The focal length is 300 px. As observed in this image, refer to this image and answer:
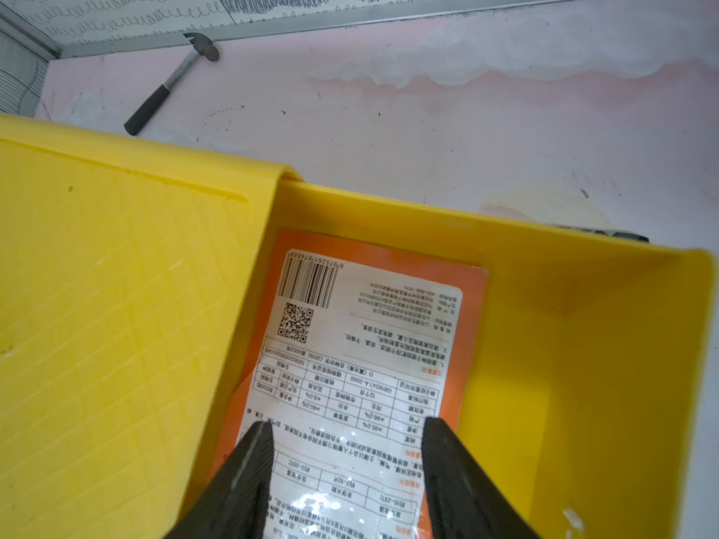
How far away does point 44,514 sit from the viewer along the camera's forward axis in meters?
0.103

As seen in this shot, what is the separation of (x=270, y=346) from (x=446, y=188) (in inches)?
9.34

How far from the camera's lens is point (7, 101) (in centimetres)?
47.7

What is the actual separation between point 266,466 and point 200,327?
1.79 inches

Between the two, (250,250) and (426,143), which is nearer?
(250,250)

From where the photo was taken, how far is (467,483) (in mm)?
69

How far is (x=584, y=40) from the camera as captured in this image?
1.000 ft

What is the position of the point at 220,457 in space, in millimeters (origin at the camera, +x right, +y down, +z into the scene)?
(-60, 76, 128)

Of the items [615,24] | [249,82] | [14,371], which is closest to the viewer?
[14,371]

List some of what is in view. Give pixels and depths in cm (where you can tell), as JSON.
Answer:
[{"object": "drawer", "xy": [593, 373]}, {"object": "hammer", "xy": [169, 89], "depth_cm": 41.2}, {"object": "seed bag", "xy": [361, 373], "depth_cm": 14.5}]

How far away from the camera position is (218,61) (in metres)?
0.407

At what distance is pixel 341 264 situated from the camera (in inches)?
6.05

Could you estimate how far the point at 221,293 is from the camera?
3.86 inches

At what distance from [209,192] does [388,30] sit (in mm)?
358

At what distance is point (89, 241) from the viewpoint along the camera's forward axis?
118 mm

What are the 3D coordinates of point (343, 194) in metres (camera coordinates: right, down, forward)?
(-0.006, -0.025, 0.107)

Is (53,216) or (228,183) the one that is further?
(53,216)

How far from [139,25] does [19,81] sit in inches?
9.97
